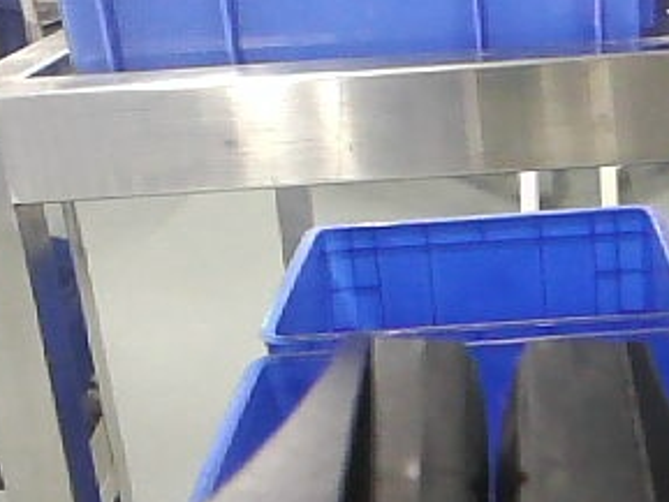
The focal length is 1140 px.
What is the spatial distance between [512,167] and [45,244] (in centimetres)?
25.9

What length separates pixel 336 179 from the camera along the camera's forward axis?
0.596m

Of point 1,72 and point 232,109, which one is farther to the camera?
point 1,72

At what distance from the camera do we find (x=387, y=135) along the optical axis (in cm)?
58.2

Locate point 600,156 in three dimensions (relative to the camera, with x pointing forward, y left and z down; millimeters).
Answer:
(575, -136, -48)

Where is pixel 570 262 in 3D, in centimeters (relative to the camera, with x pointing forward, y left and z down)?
(139.2, -29.0, 1.5)

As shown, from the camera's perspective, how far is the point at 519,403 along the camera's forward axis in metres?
0.105

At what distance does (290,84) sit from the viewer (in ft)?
1.890

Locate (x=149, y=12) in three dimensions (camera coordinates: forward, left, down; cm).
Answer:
(62.5, 9.9, -12.9)

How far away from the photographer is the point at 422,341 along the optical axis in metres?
0.116

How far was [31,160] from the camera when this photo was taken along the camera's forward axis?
1.980 ft

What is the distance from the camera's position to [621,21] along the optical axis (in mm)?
592

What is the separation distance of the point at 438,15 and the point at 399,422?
52.3cm

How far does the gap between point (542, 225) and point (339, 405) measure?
129.3cm

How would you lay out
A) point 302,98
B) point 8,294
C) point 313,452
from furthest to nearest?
point 8,294
point 302,98
point 313,452

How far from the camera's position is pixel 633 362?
109 mm

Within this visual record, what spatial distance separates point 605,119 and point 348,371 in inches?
18.99

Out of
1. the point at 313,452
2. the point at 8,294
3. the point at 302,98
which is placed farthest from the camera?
the point at 8,294

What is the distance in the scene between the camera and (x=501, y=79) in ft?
1.853

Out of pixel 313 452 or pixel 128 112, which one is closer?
pixel 313 452

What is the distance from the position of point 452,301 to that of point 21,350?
80.0cm

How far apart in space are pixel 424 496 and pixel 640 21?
0.540 m

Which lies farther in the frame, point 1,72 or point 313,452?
point 1,72
